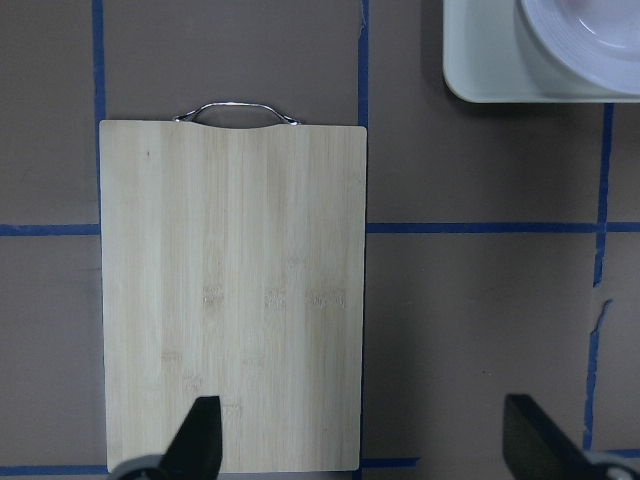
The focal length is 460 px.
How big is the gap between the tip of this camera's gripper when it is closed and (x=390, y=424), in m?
0.336

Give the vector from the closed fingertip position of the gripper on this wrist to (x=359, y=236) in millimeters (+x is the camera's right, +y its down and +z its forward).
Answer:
(23, -63, 282)

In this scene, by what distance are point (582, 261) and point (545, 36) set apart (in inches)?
8.64

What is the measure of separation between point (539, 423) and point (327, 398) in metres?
0.349

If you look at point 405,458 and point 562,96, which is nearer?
point 562,96

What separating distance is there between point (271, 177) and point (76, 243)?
7.66 inches

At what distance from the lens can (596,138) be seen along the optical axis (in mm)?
450

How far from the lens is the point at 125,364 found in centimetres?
44.0

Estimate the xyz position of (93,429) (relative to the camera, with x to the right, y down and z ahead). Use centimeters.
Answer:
(-22.4, 18.4, 45.3)

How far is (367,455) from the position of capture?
46.8cm

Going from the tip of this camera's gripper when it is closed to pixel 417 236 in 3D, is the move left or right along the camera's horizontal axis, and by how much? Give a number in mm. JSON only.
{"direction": "right", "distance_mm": 80}

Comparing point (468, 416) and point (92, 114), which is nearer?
point (92, 114)

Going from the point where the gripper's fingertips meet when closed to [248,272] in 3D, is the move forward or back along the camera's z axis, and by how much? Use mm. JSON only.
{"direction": "forward", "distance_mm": 279}

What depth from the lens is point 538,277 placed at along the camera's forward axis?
1.505ft

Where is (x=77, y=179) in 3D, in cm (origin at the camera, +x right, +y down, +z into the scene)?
(-22.9, -5.8, 43.2)

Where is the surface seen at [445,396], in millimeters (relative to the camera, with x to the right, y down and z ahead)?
(123, 155, 466)

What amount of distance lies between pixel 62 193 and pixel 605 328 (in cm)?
54.5

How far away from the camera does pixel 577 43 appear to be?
0.438 meters

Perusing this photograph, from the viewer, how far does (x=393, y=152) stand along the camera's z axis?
1.457 ft

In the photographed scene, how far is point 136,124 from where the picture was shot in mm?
424

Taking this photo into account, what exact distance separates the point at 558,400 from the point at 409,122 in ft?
1.043

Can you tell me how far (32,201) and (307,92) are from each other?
10.89 inches

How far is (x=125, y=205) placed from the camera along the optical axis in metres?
0.428

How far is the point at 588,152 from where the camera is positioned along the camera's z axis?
450mm

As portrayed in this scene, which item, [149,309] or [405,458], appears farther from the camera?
[405,458]
